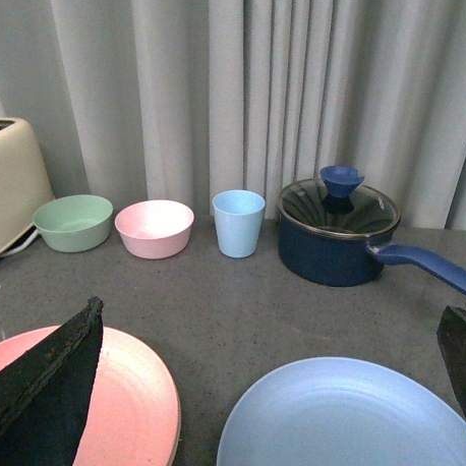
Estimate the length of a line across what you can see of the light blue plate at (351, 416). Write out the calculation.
Real span ≈ 19.4 cm
Edge pixels: (231, 411), (454, 411)
Span in the image = 454 − 231 = 223 px
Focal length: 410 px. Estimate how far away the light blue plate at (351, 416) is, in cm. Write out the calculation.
Distance = focal length × real span / span in the image = 410 × 19.4 / 223 = 35.7 cm
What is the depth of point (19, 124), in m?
0.619
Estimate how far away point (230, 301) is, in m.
0.516
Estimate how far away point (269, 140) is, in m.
0.615
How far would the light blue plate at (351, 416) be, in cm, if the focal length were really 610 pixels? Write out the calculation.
Distance = focal length × real span / span in the image = 610 × 19.4 / 223 = 53.1 cm
